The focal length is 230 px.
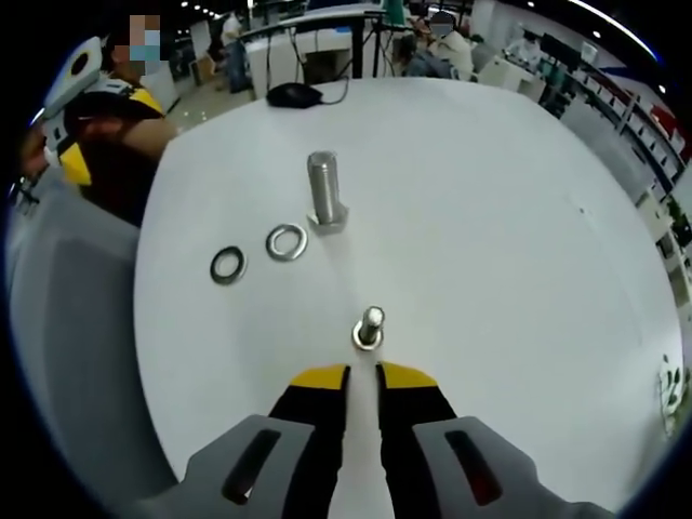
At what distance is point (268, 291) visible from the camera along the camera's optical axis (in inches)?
6.39

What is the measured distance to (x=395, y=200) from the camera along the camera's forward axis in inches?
8.03

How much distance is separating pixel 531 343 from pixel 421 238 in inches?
5.26

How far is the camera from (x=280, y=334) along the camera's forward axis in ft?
0.48

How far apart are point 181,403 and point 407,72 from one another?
2327mm

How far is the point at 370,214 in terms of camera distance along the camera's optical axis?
0.20 metres

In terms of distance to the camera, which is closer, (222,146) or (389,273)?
(389,273)

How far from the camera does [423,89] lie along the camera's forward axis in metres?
0.37

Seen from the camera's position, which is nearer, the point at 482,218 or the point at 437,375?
the point at 437,375

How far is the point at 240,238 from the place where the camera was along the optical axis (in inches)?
7.30

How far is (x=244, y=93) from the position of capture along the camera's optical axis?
88.21 inches

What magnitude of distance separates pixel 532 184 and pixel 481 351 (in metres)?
0.25

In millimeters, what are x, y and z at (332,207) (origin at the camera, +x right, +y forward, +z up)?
(-16, 166, 42)

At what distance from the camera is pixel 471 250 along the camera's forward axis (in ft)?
0.59

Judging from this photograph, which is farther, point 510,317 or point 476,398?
point 510,317

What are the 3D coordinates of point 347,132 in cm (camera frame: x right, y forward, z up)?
(-0.9, 26.3, 17.0)

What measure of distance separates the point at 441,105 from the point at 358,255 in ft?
1.19

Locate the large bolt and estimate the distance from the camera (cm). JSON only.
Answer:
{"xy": [325, 195], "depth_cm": 15.5}

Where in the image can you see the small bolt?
(368,328)
